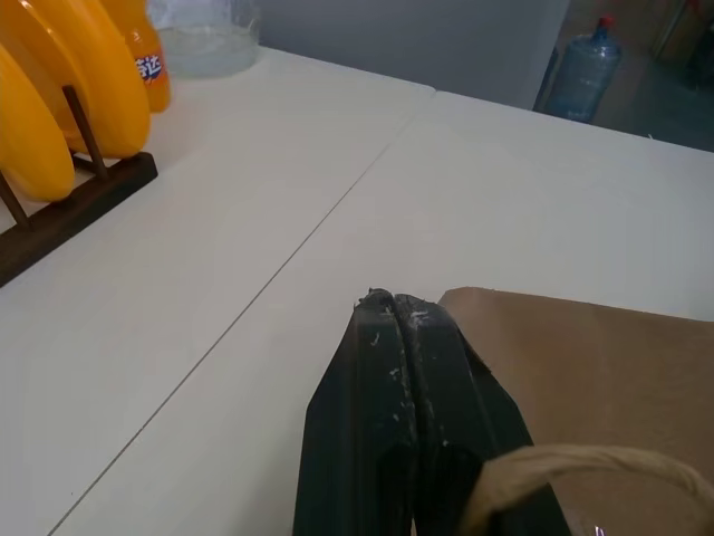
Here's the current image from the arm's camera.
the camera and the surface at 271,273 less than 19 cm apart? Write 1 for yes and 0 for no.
0
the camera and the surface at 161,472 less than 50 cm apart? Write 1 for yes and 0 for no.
1
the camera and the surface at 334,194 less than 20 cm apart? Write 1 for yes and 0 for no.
0
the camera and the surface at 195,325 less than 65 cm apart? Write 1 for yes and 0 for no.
1
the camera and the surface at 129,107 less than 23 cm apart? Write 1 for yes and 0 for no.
0
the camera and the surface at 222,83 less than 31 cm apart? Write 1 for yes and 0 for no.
0
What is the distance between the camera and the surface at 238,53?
Approximately 54.5 cm
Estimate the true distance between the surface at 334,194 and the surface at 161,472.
Approximately 24.4 cm
